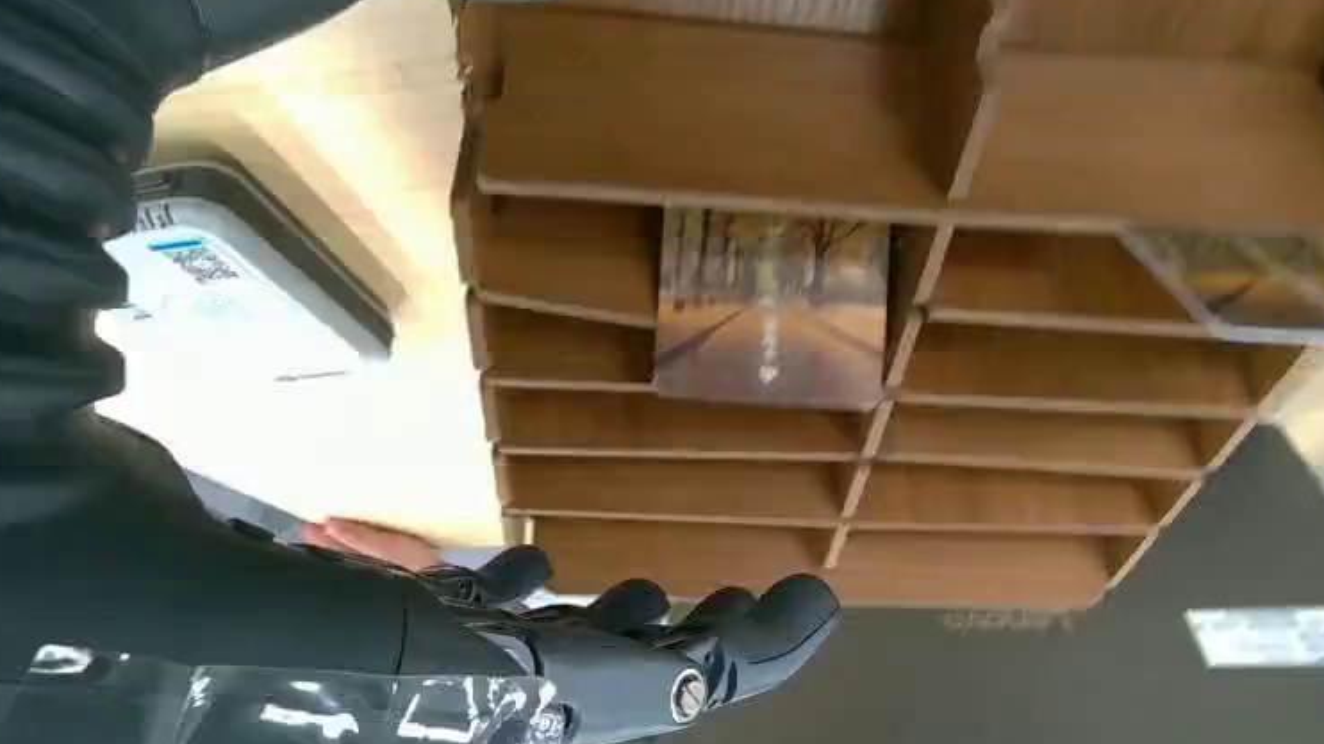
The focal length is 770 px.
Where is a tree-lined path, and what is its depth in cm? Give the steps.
Position in the image: (769, 318)
Edge pixels: (660, 301), (886, 318)
Apparent span = √((886 − 660)² + (318 − 301)²) = 227 px
Real span ≈ 5.4 cm
Distance = focal length × real span / apparent span = 770 × 5.4 / 227 = 18.3 cm
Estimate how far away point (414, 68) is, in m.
0.229
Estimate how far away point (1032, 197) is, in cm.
16.1
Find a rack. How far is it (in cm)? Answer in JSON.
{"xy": [957, 143], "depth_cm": 15.5}
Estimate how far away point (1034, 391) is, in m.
0.198
